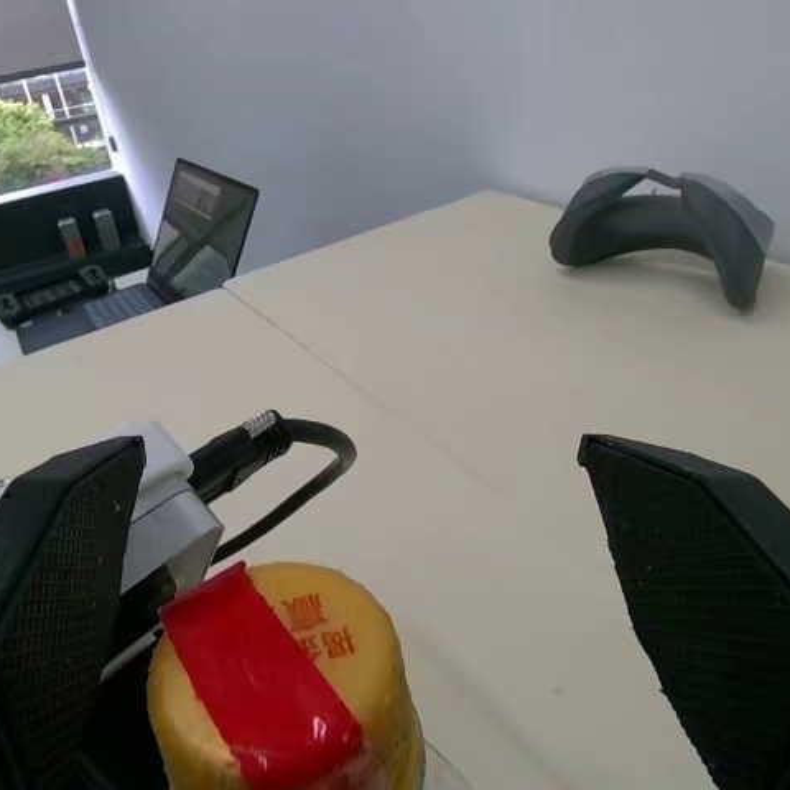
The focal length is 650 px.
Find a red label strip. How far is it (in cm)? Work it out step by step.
Location: (290, 731)
Edges: (207, 711), (306, 655)
Size in the image = √((306 - 207)² + (711 - 655)²) = 114 px
Physical size ≈ 1.7 cm
Depth = focal length × physical size / size in the image = 650 × 1.7 / 114 = 9.7 cm
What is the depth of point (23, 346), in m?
1.015
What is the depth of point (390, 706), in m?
0.097
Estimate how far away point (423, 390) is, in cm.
48.1
